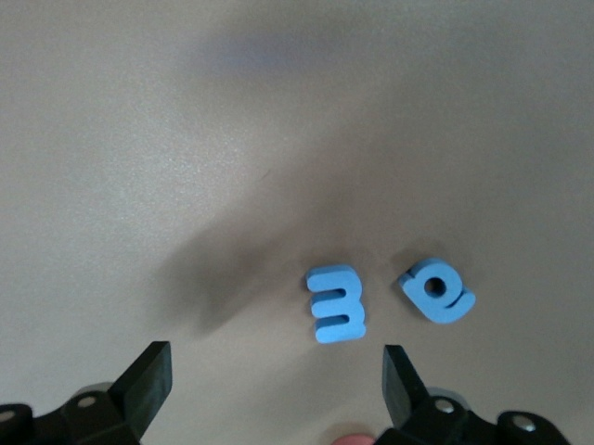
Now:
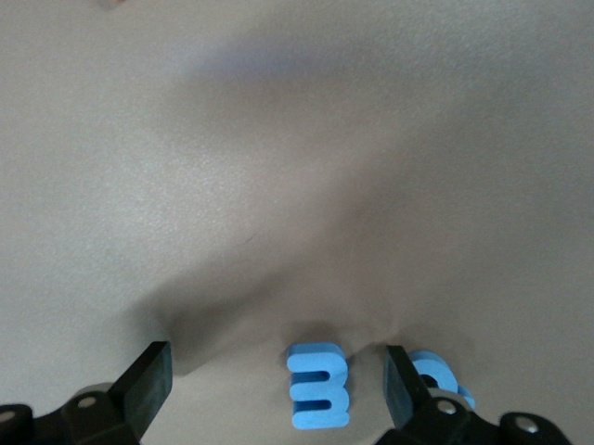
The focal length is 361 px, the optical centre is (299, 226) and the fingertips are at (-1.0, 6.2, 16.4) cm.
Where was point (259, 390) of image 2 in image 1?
[284, 313]
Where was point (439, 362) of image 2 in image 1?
[444, 265]
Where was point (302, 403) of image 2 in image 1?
[323, 319]
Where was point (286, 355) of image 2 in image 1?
[306, 278]
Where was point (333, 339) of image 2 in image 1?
[347, 259]
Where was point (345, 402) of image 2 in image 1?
[361, 315]
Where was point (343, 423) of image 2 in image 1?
[361, 334]
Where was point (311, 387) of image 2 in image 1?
[330, 304]
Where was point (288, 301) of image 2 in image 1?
[304, 230]
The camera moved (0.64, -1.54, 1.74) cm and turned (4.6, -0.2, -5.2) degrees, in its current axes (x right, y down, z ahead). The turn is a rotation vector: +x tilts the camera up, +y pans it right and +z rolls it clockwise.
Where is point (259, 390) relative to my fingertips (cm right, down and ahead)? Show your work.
Same point in image 1: (284, 313)
Lens distortion: small
Without the rotation = (284, 313) rotated by (-4.6, 0.2, 5.2) degrees = (276, 343)
Parallax in y = 343 - 390 = -47 px
Pixels from centre = 343 - 226 = 117 px
Depth = (focal length * move down - pixels from centre * move ahead) / parallax = (361 * (-1.54) - 117 * 1.74) / (-47) = (-555.94 - 203.58) / (-47) = -759.52 / (-47) = 16.2 cm
Right of the camera = (x - centre x) * depth / focal length = (259 - 299) * 16.2 / 361 = -1.8 cm
Down from the camera = (y - centre y) * depth / focal length = (390 - 226) * 16.2 / 361 = 7.4 cm
Offset = (right, down, depth) - fingertips = (-1.8, 7.4, 16.2) - (-1.0, 6.2, 16.4) = (-0.8, 1.2, -0.2) cm
Between the fingers? maybe
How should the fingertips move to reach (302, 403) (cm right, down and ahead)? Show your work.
Same point in image 1: (323, 319)
Lens distortion: small
Without the rotation = (323, 319) rotated by (-4.6, 0.2, 5.2) degrees = (315, 353)
Parallax in y = 353 - 403 = -50 px
Pixels from centre = 353 - 226 = 127 px
Depth = (focal length * move down - pixels from centre * move ahead) / parallax = (361 * (-1.54) - 127 * 1.74) / (-50) = (-555.94 - 220.98) / (-50) = -776.92 / (-50) = 15.5 cm
Right of the camera = (x - centre x) * depth / focal length = (302 - 299) * 15.5 / 361 = 0.1 cm
Down from the camera = (y - centre y) * depth / focal length = (403 - 226) * 15.5 / 361 = 7.6 cm
Offset = (right, down, depth) - fingertips = (0.1, 7.6, 15.5) - (-1.0, 6.2, 16.4) = (1.1, 1.4, -0.9) cm
Between the fingers? maybe
